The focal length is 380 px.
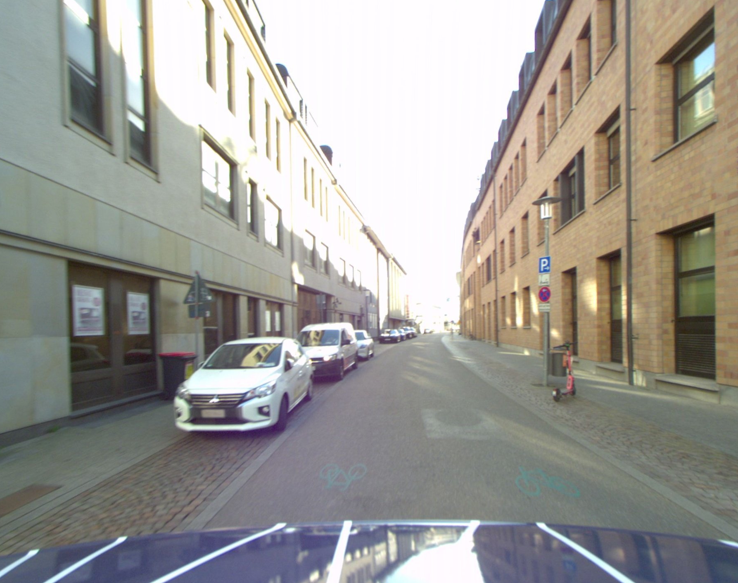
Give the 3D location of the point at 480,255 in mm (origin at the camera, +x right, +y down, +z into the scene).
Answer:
(10336, -3198, 37024)

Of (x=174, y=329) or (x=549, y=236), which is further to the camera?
(x=549, y=236)

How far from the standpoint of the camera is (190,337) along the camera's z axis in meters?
9.28

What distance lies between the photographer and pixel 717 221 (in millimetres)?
7412

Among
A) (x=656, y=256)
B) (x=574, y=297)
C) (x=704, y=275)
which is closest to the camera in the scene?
(x=704, y=275)

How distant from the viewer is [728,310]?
23.1 ft

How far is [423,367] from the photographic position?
15.6 metres

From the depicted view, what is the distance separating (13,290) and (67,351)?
136cm

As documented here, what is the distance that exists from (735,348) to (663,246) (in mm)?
2851

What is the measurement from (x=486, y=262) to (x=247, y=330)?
25.5 meters

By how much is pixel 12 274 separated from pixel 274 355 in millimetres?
4112

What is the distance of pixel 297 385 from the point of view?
6.97m

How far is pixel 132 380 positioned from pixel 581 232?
1364cm

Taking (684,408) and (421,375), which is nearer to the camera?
(684,408)

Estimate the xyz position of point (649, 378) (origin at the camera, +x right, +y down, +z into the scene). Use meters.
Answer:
(6.49, 2.08, 8.98)

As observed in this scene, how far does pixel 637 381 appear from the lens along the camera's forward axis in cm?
954

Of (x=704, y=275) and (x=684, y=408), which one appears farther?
(x=704, y=275)

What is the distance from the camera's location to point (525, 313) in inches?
810

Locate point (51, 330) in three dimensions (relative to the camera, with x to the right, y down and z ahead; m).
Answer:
(-4.94, 0.61, 5.52)

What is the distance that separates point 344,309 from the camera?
96.8 ft

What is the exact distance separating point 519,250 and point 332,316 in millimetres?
12477

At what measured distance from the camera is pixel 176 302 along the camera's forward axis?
8.84 metres

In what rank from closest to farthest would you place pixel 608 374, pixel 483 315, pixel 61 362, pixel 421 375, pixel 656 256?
pixel 61 362 < pixel 656 256 < pixel 608 374 < pixel 421 375 < pixel 483 315
